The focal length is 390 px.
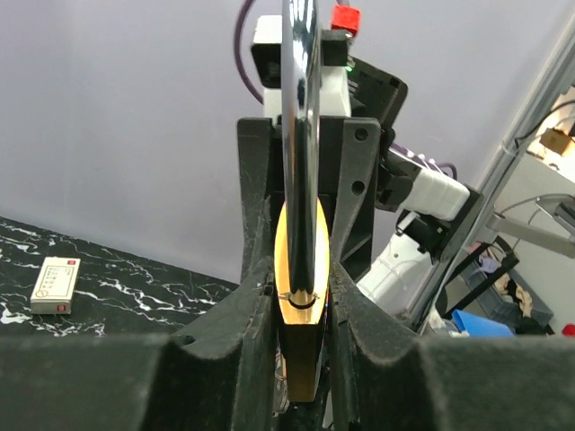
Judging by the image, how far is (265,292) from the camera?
108 mm

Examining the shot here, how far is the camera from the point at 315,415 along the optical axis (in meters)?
0.597

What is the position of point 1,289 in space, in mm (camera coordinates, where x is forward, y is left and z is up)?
(663, 474, -123)

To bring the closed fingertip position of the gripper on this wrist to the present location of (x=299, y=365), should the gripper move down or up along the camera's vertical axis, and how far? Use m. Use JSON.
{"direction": "down", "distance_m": 0.024}

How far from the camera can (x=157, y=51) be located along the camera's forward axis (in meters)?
0.691

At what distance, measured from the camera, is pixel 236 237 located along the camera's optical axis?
0.838 metres

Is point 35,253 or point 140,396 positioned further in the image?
point 35,253

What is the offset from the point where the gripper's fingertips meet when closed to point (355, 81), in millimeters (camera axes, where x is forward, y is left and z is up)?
(158, -49, 126)

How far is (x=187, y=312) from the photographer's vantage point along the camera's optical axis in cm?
73.9

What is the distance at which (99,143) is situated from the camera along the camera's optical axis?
0.772m

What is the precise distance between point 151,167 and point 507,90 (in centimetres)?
68.6

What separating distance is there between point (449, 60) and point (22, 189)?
87.8 centimetres

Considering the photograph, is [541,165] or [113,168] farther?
[541,165]

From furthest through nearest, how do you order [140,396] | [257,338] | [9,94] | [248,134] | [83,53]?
[9,94] → [83,53] → [248,134] → [257,338] → [140,396]

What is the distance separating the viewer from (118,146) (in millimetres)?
771

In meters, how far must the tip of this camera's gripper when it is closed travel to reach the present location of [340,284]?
0.038

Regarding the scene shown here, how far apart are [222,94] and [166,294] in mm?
393

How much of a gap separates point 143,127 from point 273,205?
597 millimetres

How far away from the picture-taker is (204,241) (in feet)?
2.788

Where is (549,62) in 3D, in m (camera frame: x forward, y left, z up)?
(0.645, -0.455, 0.266)

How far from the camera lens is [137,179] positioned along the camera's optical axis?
0.798m

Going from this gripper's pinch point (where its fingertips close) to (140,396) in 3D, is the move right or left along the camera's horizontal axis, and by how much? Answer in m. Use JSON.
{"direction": "left", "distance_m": 0.019}

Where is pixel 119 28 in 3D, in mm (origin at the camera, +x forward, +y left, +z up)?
(680, 288, 321)

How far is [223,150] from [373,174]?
55.4cm

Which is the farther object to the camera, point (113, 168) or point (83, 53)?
point (113, 168)

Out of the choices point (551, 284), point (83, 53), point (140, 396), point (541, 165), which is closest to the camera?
point (140, 396)

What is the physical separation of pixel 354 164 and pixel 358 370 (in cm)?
17.6
